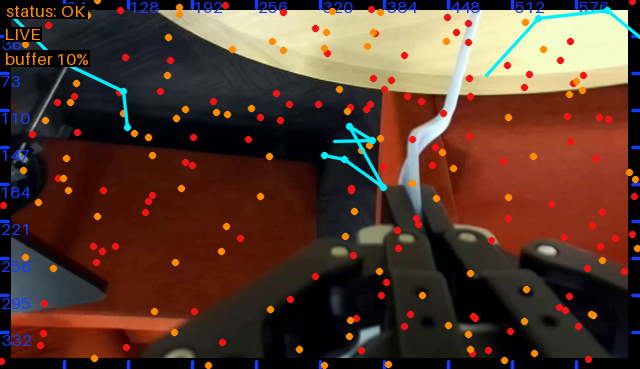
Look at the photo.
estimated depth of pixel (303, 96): 132 centimetres
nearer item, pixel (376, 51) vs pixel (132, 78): pixel (376, 51)
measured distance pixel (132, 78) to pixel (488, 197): 97 centimetres
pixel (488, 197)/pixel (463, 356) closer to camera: pixel (463, 356)
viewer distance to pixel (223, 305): 10 centimetres
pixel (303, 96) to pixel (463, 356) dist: 127 centimetres
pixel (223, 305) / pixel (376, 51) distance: 46 centimetres
